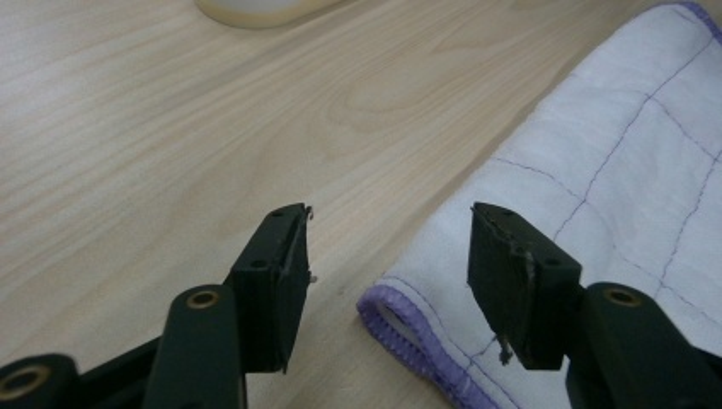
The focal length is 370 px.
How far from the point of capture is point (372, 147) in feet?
0.56

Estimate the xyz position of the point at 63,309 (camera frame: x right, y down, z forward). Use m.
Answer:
(-0.095, 0.033, 0.118)

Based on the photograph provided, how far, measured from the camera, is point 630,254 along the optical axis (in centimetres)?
15.0

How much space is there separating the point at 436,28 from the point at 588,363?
0.21 metres

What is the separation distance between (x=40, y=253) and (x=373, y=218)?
119 millimetres

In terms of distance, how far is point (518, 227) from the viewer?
84 millimetres

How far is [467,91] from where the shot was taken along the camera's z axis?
20.0 cm

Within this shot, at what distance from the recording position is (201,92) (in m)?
0.17

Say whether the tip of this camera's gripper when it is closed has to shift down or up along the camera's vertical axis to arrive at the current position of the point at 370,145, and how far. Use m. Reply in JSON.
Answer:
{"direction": "up", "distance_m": 0.035}

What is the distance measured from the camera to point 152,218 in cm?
13.8

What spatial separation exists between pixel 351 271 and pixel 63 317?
94 millimetres

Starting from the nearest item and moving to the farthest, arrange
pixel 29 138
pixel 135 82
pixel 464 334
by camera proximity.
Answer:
pixel 464 334
pixel 29 138
pixel 135 82

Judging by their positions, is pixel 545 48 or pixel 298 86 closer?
pixel 298 86

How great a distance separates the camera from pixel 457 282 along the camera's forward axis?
0.12m

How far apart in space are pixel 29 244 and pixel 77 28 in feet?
0.40

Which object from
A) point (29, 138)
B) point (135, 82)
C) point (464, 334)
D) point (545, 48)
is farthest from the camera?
point (545, 48)

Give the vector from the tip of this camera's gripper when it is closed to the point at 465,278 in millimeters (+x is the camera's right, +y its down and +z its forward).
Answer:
(24, 16, 4)

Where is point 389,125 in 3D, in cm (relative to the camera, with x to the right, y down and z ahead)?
(1.4, -3.9, 18.0)

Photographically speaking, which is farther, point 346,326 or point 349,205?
point 349,205

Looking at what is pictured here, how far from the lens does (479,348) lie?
115mm

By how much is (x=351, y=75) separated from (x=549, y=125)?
0.10 m

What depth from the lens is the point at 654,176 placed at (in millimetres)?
170

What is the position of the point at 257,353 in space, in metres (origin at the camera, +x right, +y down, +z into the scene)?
(-0.020, 0.029, 0.071)

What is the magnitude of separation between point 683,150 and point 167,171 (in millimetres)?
241

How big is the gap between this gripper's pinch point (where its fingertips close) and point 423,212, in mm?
46

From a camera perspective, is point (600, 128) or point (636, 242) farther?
point (600, 128)

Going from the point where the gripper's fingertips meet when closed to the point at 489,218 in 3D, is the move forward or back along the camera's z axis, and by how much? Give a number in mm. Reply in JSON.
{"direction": "back", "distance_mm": 24}
